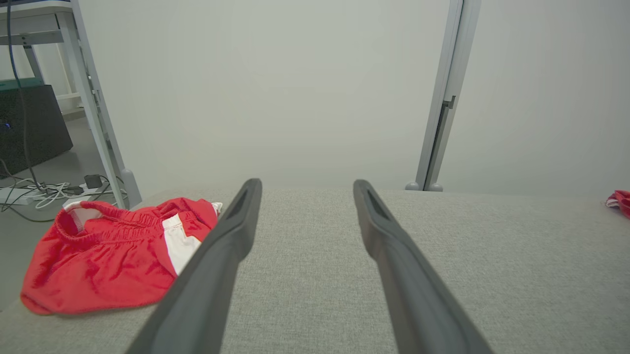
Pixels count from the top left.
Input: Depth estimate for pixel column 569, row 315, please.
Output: 21.4 centimetres.
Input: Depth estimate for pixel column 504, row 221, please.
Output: 35.4 centimetres.
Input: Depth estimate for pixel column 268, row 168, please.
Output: 78.3 centimetres.
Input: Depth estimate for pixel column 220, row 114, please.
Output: 72.0 centimetres.
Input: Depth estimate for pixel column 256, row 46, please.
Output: 63.0 centimetres.
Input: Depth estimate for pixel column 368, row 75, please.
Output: 63.5 centimetres.
